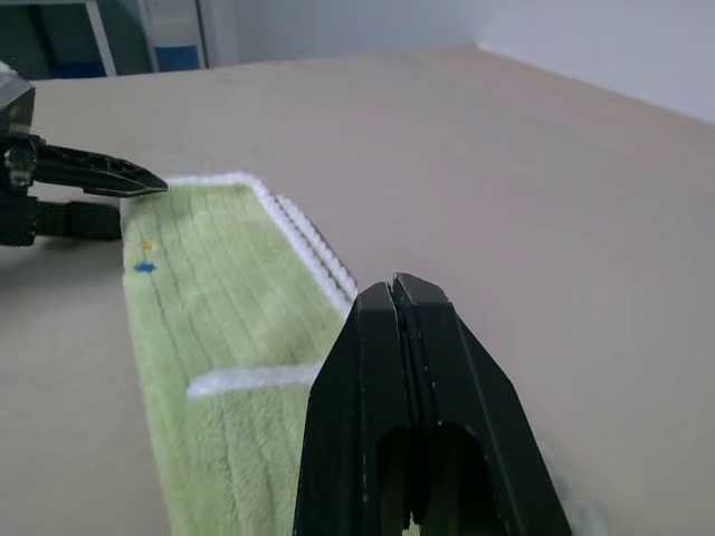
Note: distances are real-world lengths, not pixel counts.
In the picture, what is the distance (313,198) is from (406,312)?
27.6 centimetres

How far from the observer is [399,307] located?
3.15 inches

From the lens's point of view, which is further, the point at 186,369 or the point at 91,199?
the point at 91,199

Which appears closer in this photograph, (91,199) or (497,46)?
(91,199)

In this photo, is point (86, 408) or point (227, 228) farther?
point (227, 228)

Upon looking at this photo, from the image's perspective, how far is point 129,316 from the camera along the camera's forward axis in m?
0.23

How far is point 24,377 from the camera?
20.7 cm

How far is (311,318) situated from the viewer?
0.747ft

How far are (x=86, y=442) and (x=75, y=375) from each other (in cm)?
4.1

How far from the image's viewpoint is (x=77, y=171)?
256 millimetres

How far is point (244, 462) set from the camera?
0.16 meters

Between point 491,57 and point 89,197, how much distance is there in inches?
28.88

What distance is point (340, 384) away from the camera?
2.57 inches

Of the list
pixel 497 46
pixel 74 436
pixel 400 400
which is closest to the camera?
pixel 400 400

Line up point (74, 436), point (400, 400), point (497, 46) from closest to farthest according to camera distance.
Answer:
point (400, 400), point (74, 436), point (497, 46)

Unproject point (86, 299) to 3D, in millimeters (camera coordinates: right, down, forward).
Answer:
(-150, 18, 248)

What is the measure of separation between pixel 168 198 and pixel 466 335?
0.30 metres

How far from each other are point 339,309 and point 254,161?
21.3 cm

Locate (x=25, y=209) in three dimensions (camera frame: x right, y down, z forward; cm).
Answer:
(-17.6, -3.2, 23.6)

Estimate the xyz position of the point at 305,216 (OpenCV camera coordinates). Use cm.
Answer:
(-3.3, -3.8, 32.1)

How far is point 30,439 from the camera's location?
183 millimetres

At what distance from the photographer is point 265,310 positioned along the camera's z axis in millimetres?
232
